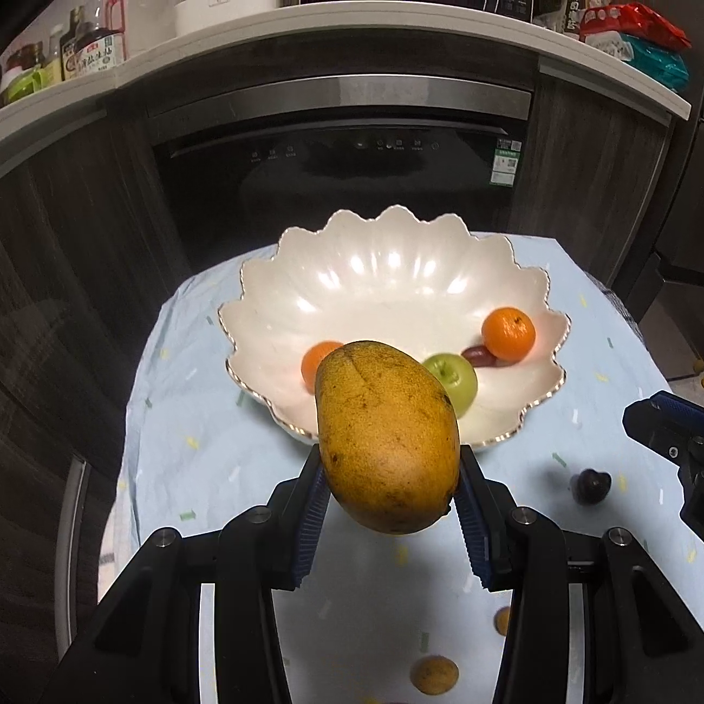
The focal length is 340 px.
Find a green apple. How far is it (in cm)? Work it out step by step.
Location: (453, 370)
Endpoints: (439, 353), (471, 402)
Apparent size = sqrt((471 - 439)^2 + (402 - 353)^2) = 59 px
True size: about 4.2 cm
Distance from the camera = focal length * true size / apparent size = 340 * 4.2 / 59 = 24.2 cm
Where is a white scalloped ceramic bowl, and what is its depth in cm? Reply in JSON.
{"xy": [411, 284], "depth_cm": 35.0}
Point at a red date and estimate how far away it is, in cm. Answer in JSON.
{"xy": [489, 360], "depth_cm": 28.0}
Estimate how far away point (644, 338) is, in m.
0.652
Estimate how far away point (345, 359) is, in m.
0.120
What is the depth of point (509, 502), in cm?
8.3
